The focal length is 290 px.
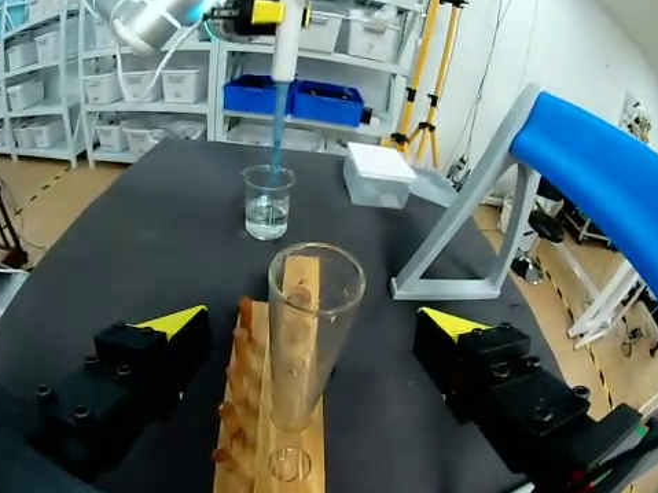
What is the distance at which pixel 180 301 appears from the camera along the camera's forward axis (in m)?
0.28

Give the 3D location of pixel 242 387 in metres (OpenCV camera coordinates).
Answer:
(-0.067, 0.116, 0.207)

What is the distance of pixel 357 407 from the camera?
0.23 m

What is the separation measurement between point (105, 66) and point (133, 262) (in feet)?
8.46

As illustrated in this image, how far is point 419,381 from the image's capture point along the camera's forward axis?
0.26 m

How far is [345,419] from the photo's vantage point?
0.22 metres

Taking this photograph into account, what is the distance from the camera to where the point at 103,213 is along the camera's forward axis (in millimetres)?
347

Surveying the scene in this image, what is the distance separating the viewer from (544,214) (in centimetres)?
162.9

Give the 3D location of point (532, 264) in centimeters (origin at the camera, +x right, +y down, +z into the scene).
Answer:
(147.2, 17.9, 172.9)

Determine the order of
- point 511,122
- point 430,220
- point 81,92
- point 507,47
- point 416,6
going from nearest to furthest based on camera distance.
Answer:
1. point 511,122
2. point 430,220
3. point 416,6
4. point 81,92
5. point 507,47

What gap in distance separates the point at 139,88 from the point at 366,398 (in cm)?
210.6

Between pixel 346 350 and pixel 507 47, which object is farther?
pixel 507 47

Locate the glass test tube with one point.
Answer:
[312, 341]

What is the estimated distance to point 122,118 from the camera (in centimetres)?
171.2

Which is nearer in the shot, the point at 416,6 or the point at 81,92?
the point at 416,6

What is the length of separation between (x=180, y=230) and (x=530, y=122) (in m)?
0.43

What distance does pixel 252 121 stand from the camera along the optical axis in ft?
6.31

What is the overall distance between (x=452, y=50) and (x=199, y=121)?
205.6cm
